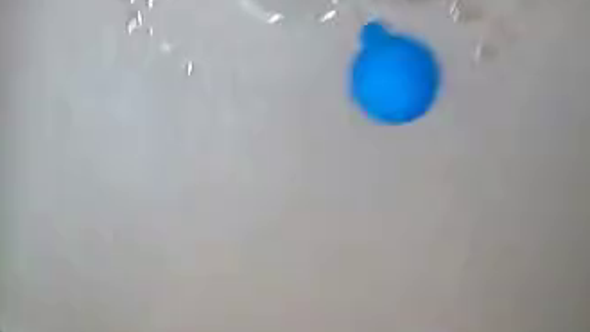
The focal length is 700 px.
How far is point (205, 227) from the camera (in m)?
0.553
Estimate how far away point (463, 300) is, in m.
0.463
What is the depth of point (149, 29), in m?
0.547
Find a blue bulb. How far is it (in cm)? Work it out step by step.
Pixel: (395, 74)
Edges: (351, 62), (438, 91)
Apparent size = sqrt((438 - 351)**2 + (91 - 62)**2) = 92 px
Real size ~ 3.3 cm
Distance = focal length * real size / apparent size = 700 * 3.3 / 92 = 25.1 cm
